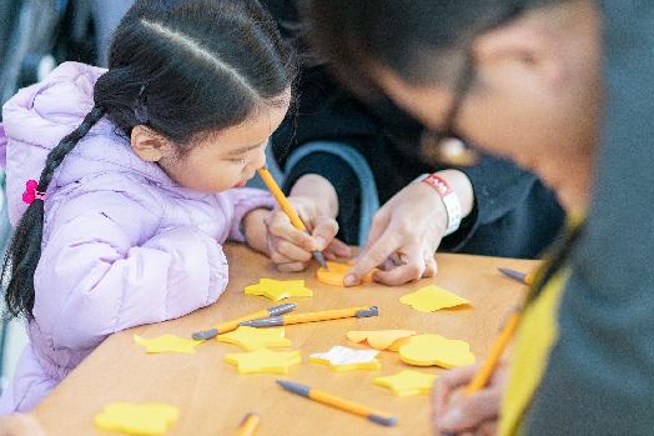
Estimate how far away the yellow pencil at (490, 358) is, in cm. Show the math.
Opposite edges: (519, 313), (473, 393)
Real span across the view: about 8.2 cm
Apparent span = sqrt((519 - 473)^2 + (393 - 313)^2) = 92 px
Focal length: about 2940 px
Depth = focal length * real span / apparent span = 2940 * 8.2 / 92 = 262.0 cm
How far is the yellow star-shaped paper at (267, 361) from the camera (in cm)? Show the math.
Opposite edges: (224, 360), (301, 360)
Real span across the view: about 7.3 cm
Apparent span = 301 - 224 = 77 px
Depth = focal length * real span / apparent span = 2940 * 7.3 / 77 = 278.7 cm
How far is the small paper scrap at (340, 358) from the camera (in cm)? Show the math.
Opposite edges: (309, 358), (378, 358)
Real span across the view: about 6.6 cm
Apparent span = 378 - 309 = 69 px
Depth = focal length * real span / apparent span = 2940 * 6.6 / 69 = 281.2 cm
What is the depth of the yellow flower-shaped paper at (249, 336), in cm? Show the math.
Opposite edges: (216, 339), (290, 339)
Real span across the view: about 7.1 cm
Apparent span = 290 - 216 = 74 px
Depth = focal length * real span / apparent span = 2940 * 7.1 / 74 = 282.1 cm
